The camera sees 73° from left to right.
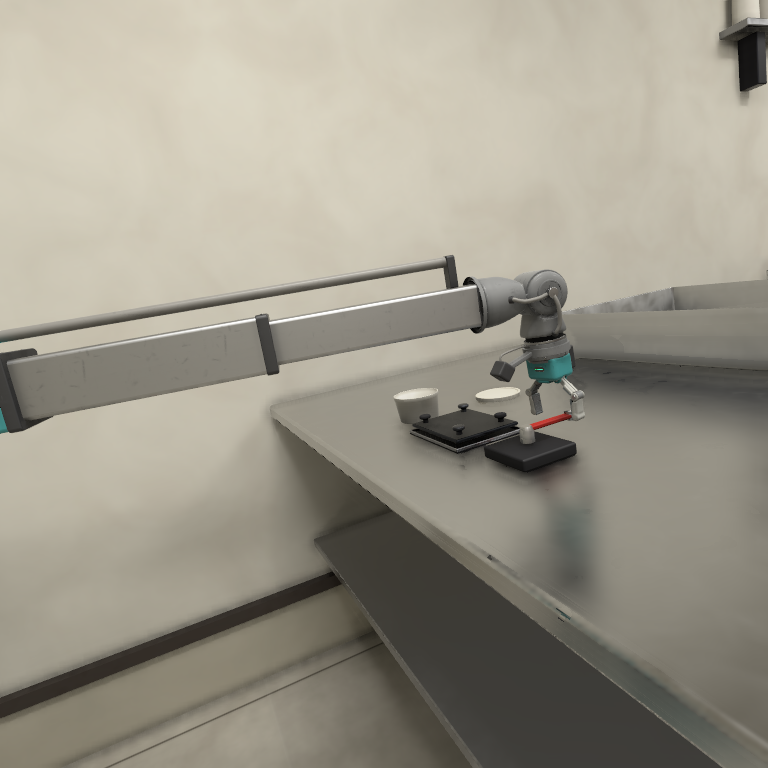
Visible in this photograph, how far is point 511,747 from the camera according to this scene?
839 millimetres

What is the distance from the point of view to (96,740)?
147.8cm

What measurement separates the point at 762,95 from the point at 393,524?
8.381ft

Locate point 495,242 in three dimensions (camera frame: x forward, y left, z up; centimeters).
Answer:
(187.1, -40.5, 51.4)

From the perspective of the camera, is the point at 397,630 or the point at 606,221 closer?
the point at 397,630

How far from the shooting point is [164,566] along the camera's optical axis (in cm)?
152.5

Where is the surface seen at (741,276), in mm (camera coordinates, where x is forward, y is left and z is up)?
(2426, -1682, 506)

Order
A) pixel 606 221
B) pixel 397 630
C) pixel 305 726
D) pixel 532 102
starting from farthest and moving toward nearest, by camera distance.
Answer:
pixel 606 221
pixel 532 102
pixel 305 726
pixel 397 630

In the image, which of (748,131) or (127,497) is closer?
(127,497)

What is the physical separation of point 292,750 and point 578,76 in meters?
2.419

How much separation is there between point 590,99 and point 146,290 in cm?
176.1

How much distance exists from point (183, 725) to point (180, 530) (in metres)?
0.574

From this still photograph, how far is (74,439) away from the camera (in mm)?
1401

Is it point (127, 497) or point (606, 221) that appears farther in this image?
point (606, 221)

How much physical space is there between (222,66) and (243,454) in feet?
3.680

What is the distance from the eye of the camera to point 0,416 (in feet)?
2.008

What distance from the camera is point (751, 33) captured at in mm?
2211

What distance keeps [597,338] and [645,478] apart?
83.3 centimetres

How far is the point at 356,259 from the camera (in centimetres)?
166.9

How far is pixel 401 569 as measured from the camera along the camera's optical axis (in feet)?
4.681

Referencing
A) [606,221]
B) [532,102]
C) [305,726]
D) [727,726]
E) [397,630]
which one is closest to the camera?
[727,726]

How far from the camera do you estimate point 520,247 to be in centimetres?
191.7

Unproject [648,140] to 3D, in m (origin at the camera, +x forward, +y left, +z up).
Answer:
(2.115, -1.085, 0.999)
